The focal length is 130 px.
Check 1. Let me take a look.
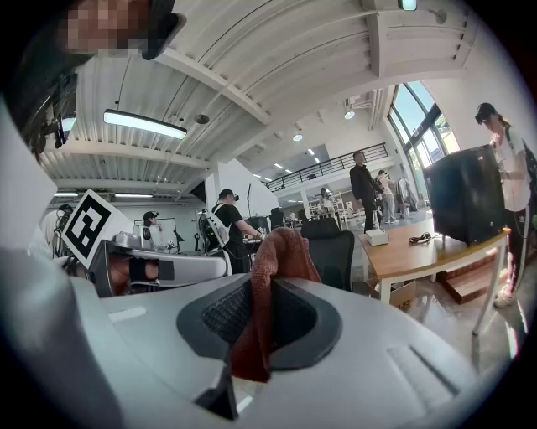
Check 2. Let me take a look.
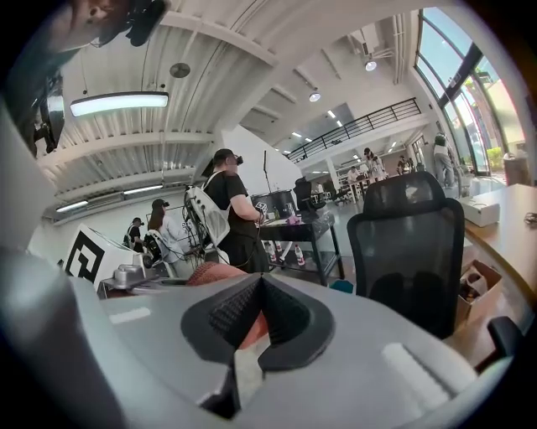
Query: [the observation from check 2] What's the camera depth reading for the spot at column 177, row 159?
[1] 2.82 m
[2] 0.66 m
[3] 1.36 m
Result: 1
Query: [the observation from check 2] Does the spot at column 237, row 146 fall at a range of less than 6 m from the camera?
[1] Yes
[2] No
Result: 1
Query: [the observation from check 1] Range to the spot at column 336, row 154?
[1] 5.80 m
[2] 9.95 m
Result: 1
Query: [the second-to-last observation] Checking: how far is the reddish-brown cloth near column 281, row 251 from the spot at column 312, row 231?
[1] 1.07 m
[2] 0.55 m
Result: 1
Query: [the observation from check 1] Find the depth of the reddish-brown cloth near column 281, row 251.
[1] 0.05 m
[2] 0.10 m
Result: 2
